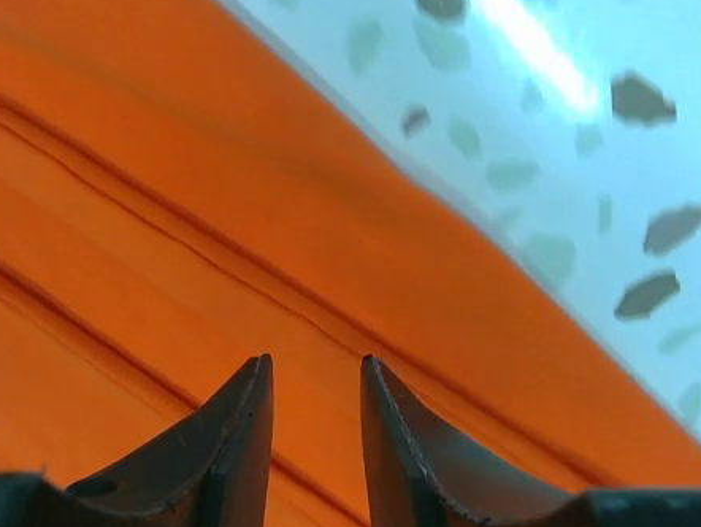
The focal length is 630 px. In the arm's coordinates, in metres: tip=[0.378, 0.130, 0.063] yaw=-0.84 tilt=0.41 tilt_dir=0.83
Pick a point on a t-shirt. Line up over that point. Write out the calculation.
T-shirt: at (40, 186)
Spot straight below the gripper: (323, 268)
Error right in the image ≈ -0.089 m
Error up in the image ≈ 0.026 m
Image right, in the arm's axes = (cos(yaw), sin(yaw)) = (cos(-0.84), sin(-0.84)) = (0.667, -0.745)
Image up, in the arm's axes = (-sin(yaw), cos(yaw)) = (0.745, 0.667)
Move = error right · image right + error up · image up = -0.089 · (0.667, -0.745) + 0.026 · (0.745, 0.667) = (-0.040, 0.084) m
New position = tip + move = (0.378, 0.130) + (-0.040, 0.084) = (0.338, 0.214) m
Length of the move = √((-0.040)² + 0.084²) = 0.093 m
Lined up before the move (within 0.02 m)? 0.093 ≥ 0.02, so no
